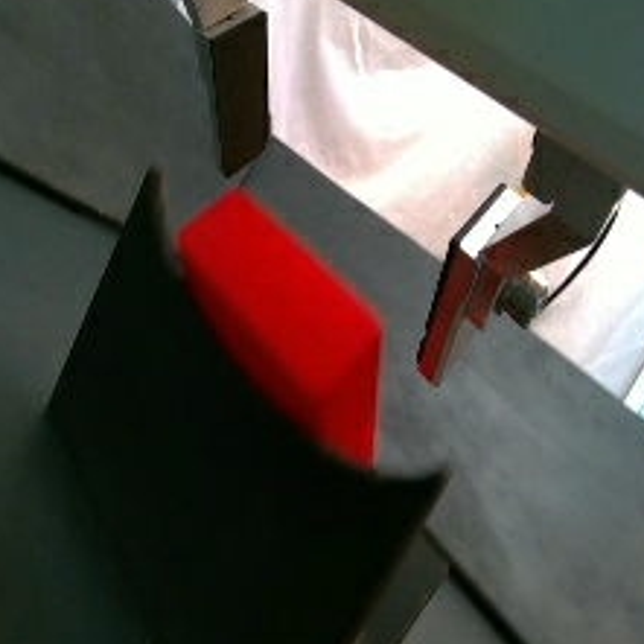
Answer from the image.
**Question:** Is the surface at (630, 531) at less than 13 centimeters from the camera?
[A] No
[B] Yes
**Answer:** [A] No

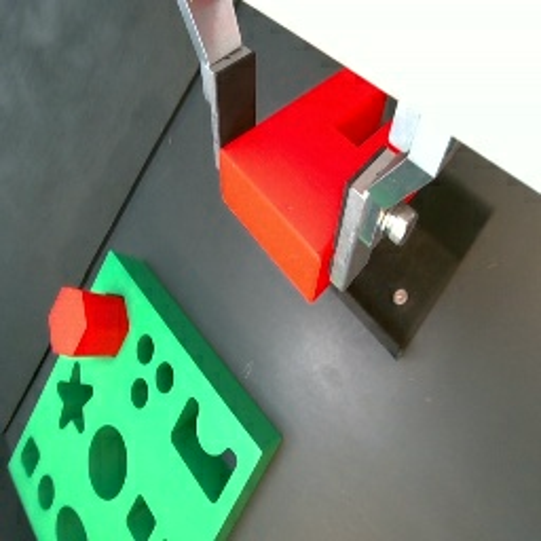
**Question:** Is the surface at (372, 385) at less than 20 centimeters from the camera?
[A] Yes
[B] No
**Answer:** [B] No

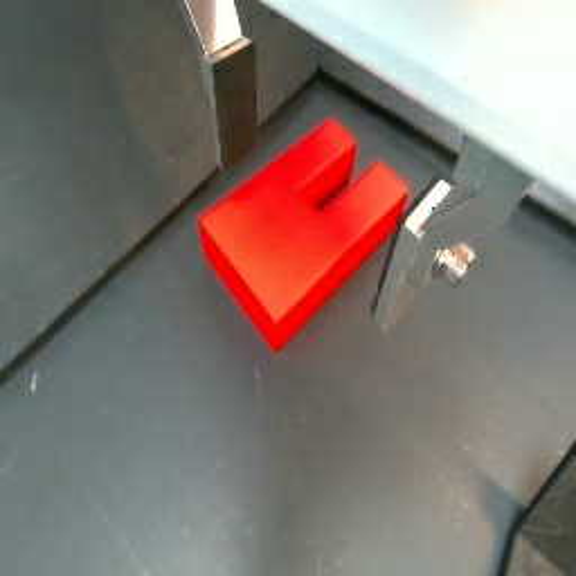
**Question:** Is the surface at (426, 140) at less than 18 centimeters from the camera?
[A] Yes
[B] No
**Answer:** [B] No

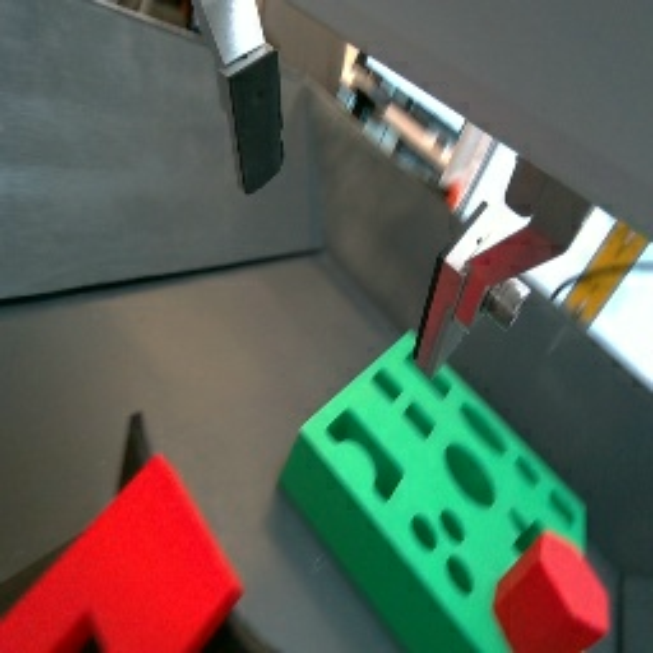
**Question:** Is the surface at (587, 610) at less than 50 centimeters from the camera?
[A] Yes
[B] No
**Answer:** [A] Yes

